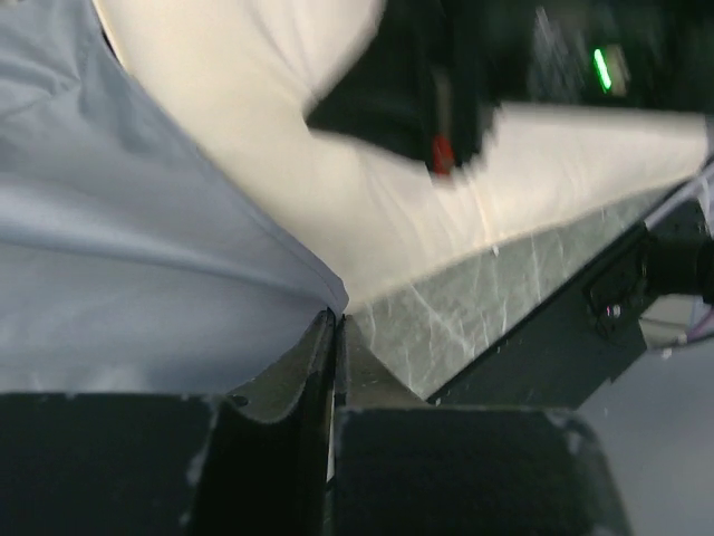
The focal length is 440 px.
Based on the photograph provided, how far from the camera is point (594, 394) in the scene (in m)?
0.468

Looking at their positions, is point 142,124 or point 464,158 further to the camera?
point 142,124

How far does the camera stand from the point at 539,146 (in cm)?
37.1

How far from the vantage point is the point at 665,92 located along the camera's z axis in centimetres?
13.8

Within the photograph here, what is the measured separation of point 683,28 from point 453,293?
0.286 meters

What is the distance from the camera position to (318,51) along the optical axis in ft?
0.917

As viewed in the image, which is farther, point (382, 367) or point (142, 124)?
point (142, 124)

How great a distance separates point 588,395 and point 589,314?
8.8 centimetres

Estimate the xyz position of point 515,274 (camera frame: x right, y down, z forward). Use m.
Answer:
(0.156, 0.003, 0.424)

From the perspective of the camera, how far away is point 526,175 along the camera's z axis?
14.61 inches

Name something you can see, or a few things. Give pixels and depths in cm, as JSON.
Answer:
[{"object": "pillow", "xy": [336, 195], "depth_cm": 30.1}, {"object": "grey fabric", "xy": [135, 257], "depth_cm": 24.7}]

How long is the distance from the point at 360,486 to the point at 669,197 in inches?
23.61

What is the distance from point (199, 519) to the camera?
3.2cm

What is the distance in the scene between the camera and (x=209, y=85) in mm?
256

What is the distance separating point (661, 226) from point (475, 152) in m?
0.430

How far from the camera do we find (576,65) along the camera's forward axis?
0.143 m

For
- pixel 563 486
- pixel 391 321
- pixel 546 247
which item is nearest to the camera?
pixel 563 486

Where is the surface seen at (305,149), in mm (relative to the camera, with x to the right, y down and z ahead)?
(-33, -80, 286)
